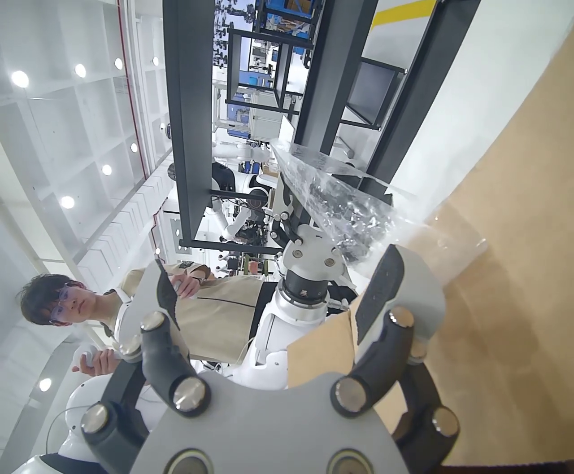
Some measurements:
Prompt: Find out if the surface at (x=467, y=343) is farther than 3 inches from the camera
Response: Yes.

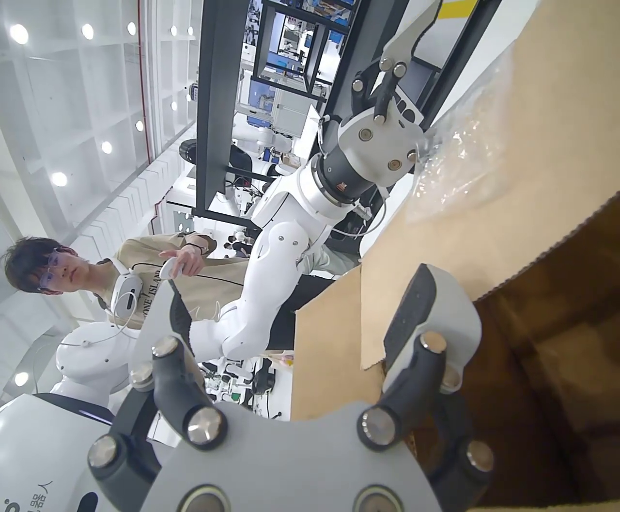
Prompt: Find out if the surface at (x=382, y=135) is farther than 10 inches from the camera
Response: No.

